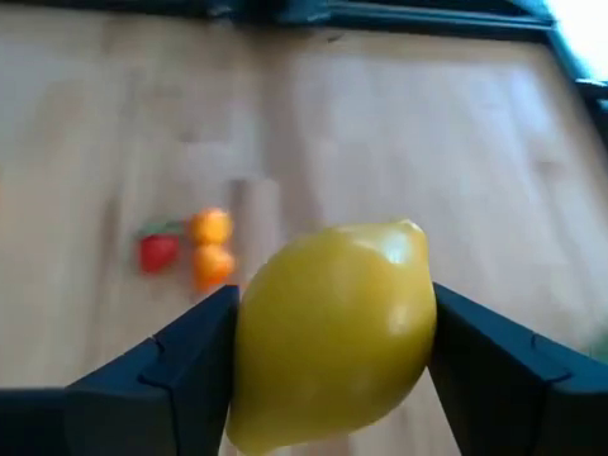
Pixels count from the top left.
Distance from the claw tips to the yellow lemon-shaped fruit at column 332, row 332 is estimated at 32 millimetres.
